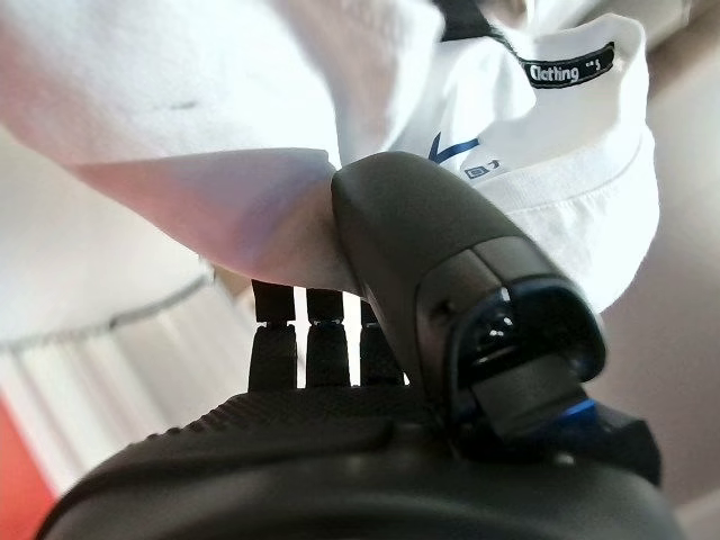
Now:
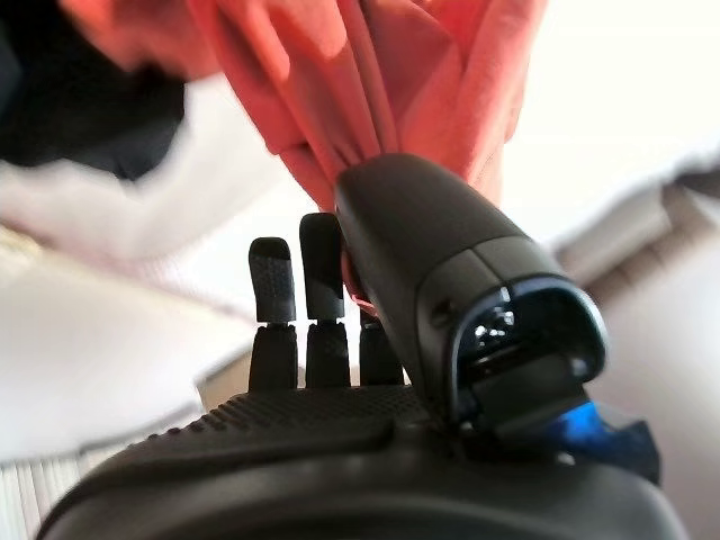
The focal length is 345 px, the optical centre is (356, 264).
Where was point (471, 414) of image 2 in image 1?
on the gripper
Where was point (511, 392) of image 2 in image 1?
on the gripper
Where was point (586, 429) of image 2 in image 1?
on the gripper
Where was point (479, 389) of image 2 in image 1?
on the gripper
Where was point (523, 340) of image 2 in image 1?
on the gripper
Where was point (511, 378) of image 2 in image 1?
on the gripper
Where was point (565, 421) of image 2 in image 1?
on the gripper
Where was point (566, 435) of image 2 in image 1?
on the gripper
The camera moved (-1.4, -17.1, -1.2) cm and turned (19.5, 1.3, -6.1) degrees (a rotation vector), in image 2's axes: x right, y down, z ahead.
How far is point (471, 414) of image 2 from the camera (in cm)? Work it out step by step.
In image 1: it moves with the camera, so can't triangulate
Estimated depth ≈ 5.3 cm
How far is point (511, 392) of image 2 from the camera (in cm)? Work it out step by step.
In image 1: it moves with the camera, so can't triangulate
Estimated depth ≈ 5.1 cm
